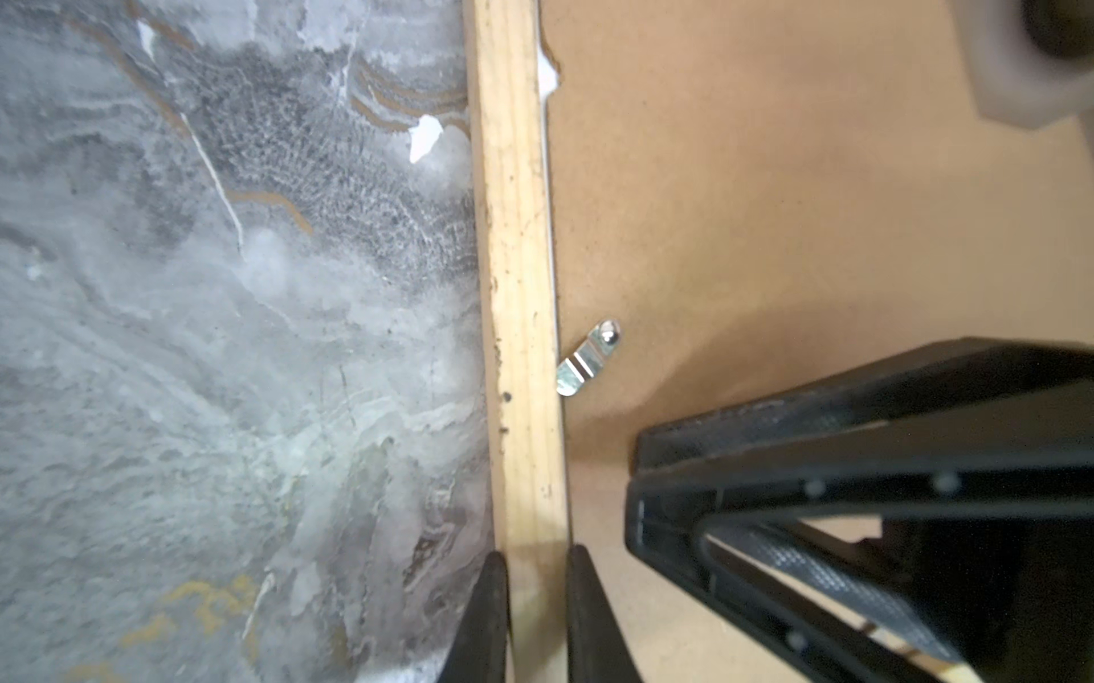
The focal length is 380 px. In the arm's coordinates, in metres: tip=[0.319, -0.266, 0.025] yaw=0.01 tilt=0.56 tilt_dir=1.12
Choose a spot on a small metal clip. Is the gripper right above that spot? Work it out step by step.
Small metal clip: at (583, 363)
Spot straight below the gripper: (533, 573)
Offset right in the picture ~ 0.013 m
Offset up in the picture ~ 0.048 m
Picture right, in the arm's axes = (cos(yaw), sin(yaw)) = (cos(0.01), sin(0.01)) = (1.000, 0.010)
Picture up, in the arm's axes = (-sin(yaw), cos(yaw)) = (-0.010, 1.000)
Move = offset right * picture right + offset up * picture up = 0.013 * (1.000, 0.010) + 0.048 * (-0.010, 1.000) = (0.013, 0.048) m
New position = tip + move = (0.319, -0.266) + (0.013, 0.048) = (0.332, -0.218) m
Length of the move = sqrt(0.013**2 + 0.048**2) = 0.050 m
Lined up (within 0.02 m)? 0.050 >= 0.02, so no
